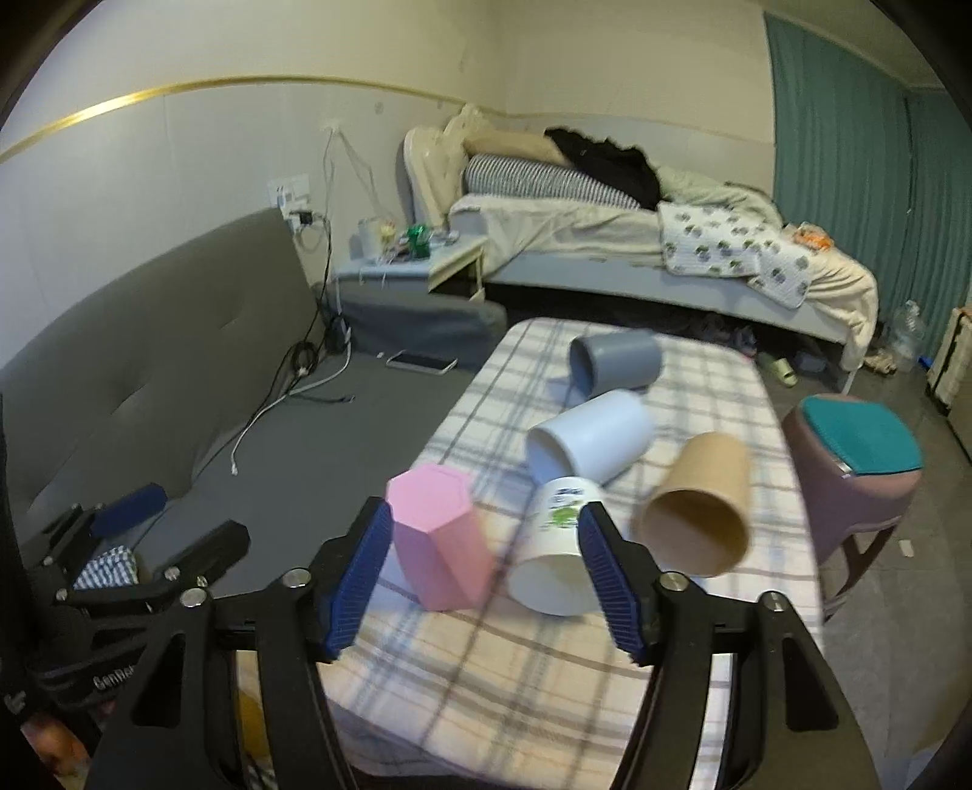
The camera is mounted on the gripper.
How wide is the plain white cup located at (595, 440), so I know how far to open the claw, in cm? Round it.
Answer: 6 centimeters
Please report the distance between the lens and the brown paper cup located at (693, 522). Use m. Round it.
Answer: 0.28 meters
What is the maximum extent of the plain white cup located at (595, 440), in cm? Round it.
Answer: 12 centimeters
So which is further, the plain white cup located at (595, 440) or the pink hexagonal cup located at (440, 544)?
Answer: The plain white cup
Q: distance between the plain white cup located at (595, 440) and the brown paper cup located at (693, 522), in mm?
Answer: 118 millimeters
